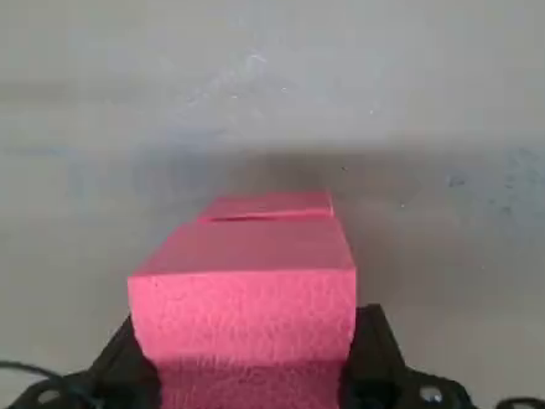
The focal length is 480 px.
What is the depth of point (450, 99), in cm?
26.2
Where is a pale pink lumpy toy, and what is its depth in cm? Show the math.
Pixel: (243, 300)
Edges: (135, 329), (353, 329)
Apparent size = 353 − 135 = 218 px
Physical size ≈ 5.3 cm
Distance from the camera = focal length × physical size / apparent size = 480 × 5.3 / 218 = 11.7 cm
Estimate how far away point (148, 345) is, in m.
0.12
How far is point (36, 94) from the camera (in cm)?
26.7
